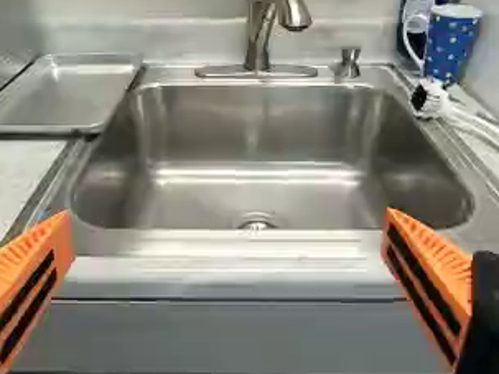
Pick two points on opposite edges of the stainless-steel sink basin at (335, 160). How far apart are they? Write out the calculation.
Real size ≈ 60.0 cm
Opposite edges: (73, 159), (478, 161)
Apparent size = √((478 − 73)² + (161 − 159)²) = 405 px
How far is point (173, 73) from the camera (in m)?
0.851
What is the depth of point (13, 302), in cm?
13.2
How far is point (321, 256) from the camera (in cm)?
43.3
